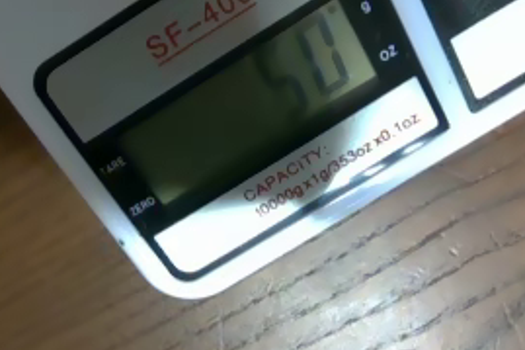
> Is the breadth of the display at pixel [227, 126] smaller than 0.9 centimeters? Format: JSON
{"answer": false}
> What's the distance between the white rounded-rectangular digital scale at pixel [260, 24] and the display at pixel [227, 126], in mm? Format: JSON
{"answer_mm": 21}
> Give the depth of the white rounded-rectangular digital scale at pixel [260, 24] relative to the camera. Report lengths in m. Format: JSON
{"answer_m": 0.124}
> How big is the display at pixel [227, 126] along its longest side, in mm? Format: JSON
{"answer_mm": 52}
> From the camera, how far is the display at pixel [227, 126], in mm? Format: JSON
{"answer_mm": 131}
